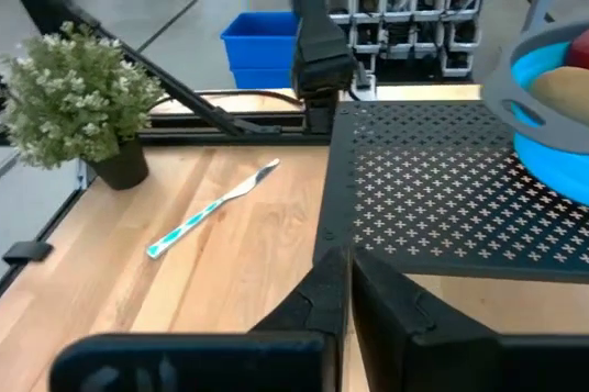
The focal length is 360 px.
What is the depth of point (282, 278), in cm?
40.5
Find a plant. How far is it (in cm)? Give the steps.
Location: (80, 94)
Endpoints: (16, 147), (120, 50)
Apparent size = √((120 - 16)² + (147 - 50)²) = 142 px
Physical size ≈ 17.3 cm
Distance = focal length × physical size / apparent size = 360 × 17.3 / 142 = 43.9 cm
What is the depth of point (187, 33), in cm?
310.1
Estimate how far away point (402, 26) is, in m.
2.009
